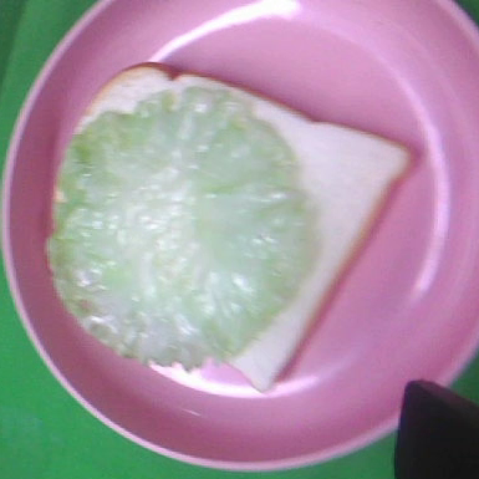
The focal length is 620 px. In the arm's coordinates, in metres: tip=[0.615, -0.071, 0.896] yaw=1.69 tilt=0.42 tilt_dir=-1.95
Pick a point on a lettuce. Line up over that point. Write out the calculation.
Lettuce: pixel (184, 243)
Going straight down, the gripper lands at: (267, 303)
Offset right in the picture ≈ -0.035 m
Offset up in the picture ≈ 0.022 m
Picture right, in the arm's axes = (cos(yaw), sin(yaw)) = (cos(1.69), sin(1.69)) = (-0.119, 0.993)
Picture up, in the arm's axes = (-sin(yaw), cos(yaw)) = (-0.993, -0.119)
Move = offset right · picture right + offset up · picture up = -0.035 · (-0.119, 0.993) + 0.022 · (-0.993, -0.119) = (-0.018, -0.037) m
New position = tip + move = (0.615, -0.071) + (-0.018, -0.037) = (0.597, -0.108) m
Length of the move = √((-0.018)² + (-0.037)²) = 0.041 m
Lined up before the move (within 0.02 m)? 0.041 ≥ 0.02, so no
